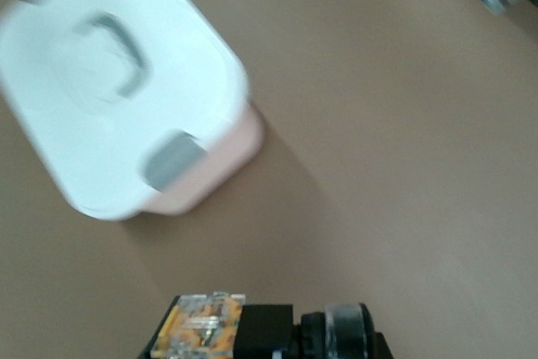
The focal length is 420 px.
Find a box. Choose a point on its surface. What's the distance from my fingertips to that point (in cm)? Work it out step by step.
Where the fingertips would meet: pixel (274, 349), depth ~ 16.4 cm
Box: pixel (116, 77), depth ~ 47.3 cm
Forward = object depth - fingertip depth = 47.3 - 16.4 = 30.9 cm
Right of the fingertips ~ -19.9 cm
Down from the fingertips ~ -19.5 cm
Straight-line distance = sqrt(forward**2 + right**2 + down**2) = sqrt(30.9**2 + (-19.9)**2 + (-19.5)**2) = 41.6 cm
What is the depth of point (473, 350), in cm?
46.9
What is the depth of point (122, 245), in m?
0.599
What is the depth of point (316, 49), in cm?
59.0
